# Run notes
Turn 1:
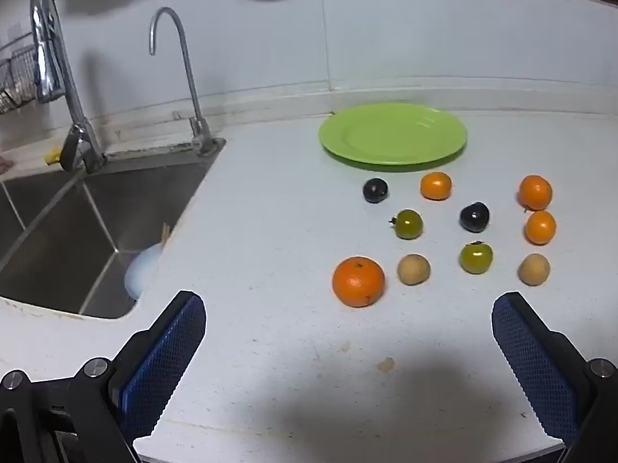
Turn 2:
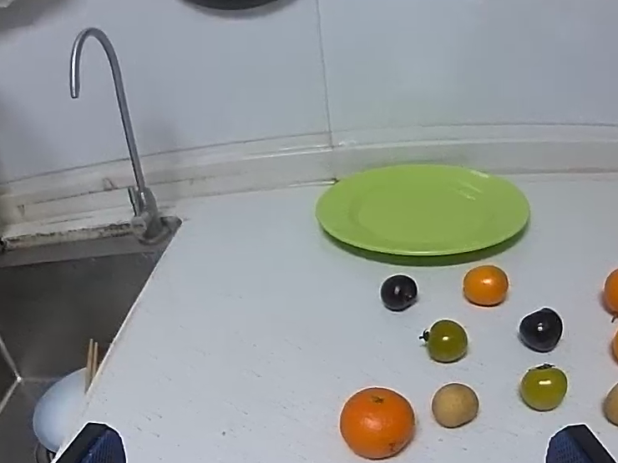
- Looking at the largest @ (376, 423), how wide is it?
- 43 mm.
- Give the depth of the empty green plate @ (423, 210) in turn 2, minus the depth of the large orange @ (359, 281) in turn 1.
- 282 mm.
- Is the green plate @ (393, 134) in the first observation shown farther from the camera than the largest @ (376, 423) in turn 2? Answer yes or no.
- Yes.
